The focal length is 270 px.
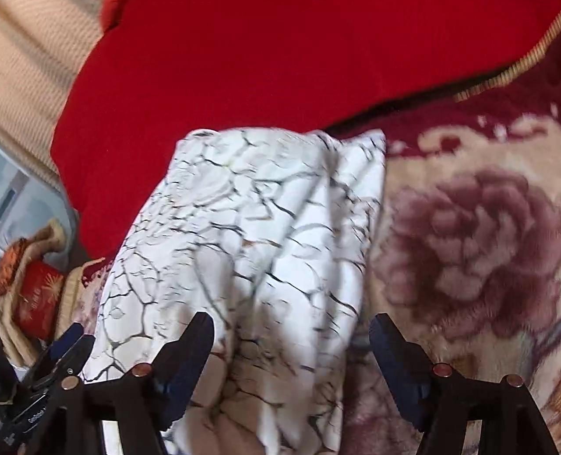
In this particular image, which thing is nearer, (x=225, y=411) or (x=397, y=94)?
(x=225, y=411)

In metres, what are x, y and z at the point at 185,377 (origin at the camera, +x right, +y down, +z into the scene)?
(-0.032, 0.050, 0.076)

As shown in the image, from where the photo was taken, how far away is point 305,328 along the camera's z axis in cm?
12.4

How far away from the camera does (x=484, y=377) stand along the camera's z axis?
9.3 cm

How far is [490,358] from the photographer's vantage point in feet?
0.318

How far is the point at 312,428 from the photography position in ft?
0.346

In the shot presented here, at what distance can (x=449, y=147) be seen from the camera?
0.195 metres

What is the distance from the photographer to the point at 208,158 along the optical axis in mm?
233

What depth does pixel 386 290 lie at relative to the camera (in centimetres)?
15.8

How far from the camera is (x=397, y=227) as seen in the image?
0.582 ft

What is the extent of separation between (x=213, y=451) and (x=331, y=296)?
3.80 inches

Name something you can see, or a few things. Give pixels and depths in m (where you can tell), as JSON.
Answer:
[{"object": "red box", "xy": [34, 298]}, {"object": "blanket", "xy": [481, 241], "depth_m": 0.136}]

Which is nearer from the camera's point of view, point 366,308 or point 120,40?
point 366,308

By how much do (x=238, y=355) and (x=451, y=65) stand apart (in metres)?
0.353

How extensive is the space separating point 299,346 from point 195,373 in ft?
0.181

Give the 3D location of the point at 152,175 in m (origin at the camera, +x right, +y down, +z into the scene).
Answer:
(-0.289, -0.120, 0.551)

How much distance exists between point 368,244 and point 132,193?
61.7 cm

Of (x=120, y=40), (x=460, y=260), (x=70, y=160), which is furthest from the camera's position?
(x=70, y=160)
